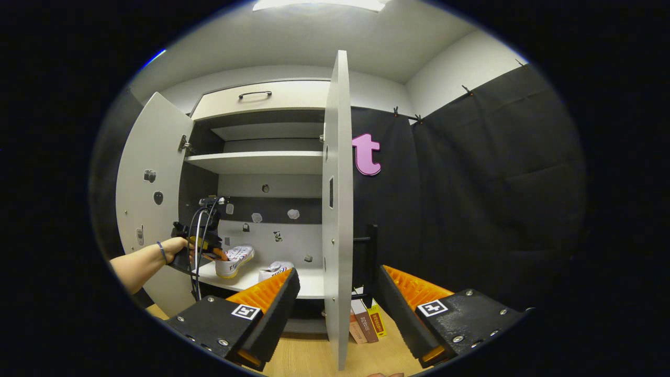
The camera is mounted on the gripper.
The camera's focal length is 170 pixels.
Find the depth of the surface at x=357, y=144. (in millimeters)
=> 891
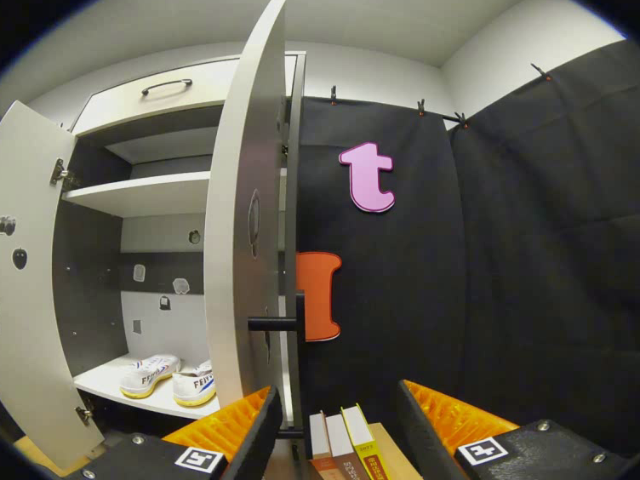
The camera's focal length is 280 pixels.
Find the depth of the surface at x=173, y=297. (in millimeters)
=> 625
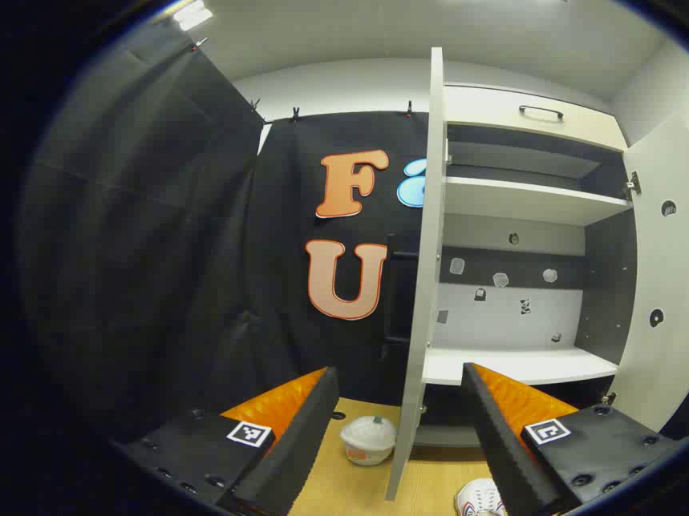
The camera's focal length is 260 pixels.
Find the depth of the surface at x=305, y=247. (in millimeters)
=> 935
